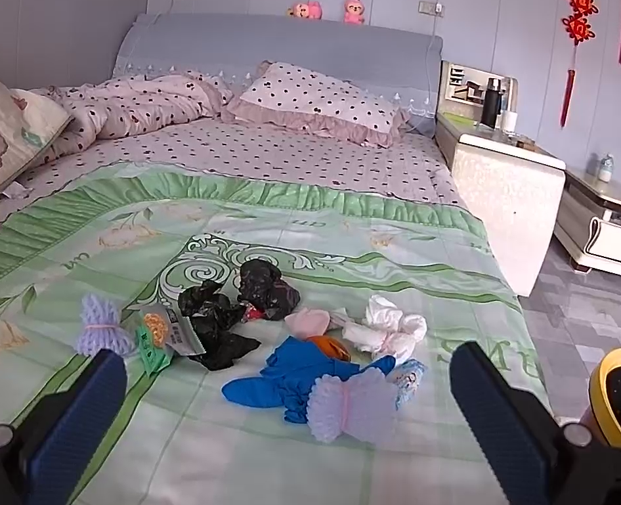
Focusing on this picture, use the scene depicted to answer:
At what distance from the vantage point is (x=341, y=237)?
0.761 meters

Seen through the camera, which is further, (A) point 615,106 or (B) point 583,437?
(A) point 615,106

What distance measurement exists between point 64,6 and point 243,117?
50.58 inches

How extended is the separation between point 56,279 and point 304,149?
3.823 ft

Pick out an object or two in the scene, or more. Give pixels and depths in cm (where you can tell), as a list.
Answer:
- lilac ruffled foam net (100, 326)
- pale lilac foam net (351, 408)
- green patterned bedspread (36, 316): 41.7 cm
- blue rubber glove (286, 375): 37.5 cm
- crumpled black plastic bag (214, 322): 44.5 cm

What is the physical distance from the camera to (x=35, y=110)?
37.83 inches

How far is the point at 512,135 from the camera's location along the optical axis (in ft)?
5.144

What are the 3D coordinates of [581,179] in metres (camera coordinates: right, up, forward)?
(1.610, 0.410, 1.966)

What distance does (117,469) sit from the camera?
0.275m

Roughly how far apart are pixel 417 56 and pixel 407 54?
0.053 metres

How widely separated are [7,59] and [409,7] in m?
2.282

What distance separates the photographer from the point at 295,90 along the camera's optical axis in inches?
71.46

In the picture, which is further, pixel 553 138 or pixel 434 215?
pixel 553 138

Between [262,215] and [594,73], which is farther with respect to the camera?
[594,73]

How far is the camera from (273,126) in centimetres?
175.0

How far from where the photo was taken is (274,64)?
1931 millimetres

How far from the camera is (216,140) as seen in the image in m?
1.405

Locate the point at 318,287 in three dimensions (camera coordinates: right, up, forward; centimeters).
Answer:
(1.1, -5.2, 58.9)
